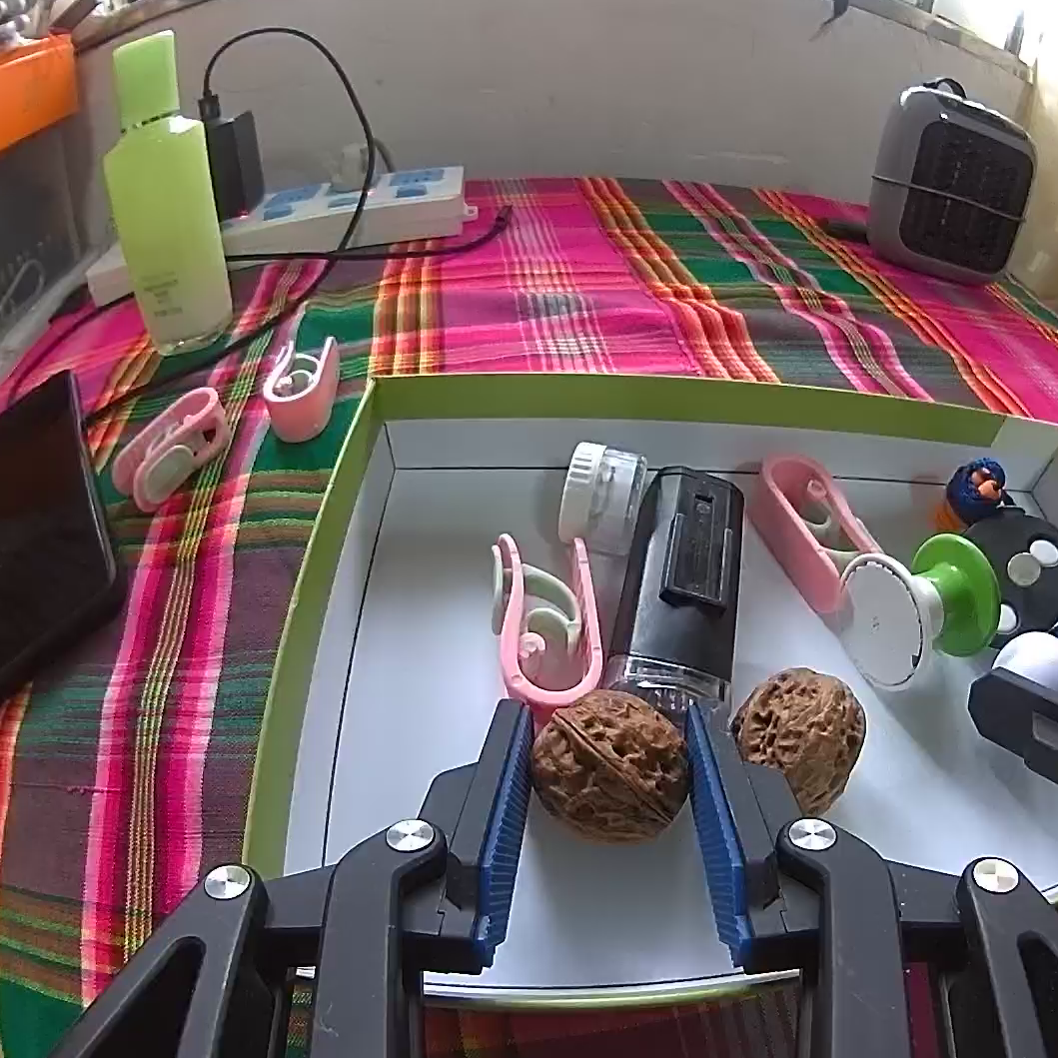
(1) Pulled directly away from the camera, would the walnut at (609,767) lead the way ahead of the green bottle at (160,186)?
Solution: No
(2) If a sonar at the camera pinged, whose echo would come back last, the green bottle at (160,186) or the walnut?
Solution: The green bottle
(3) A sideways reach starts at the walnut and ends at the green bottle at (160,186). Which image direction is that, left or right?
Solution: Left
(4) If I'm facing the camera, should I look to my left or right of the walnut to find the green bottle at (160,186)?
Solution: Right
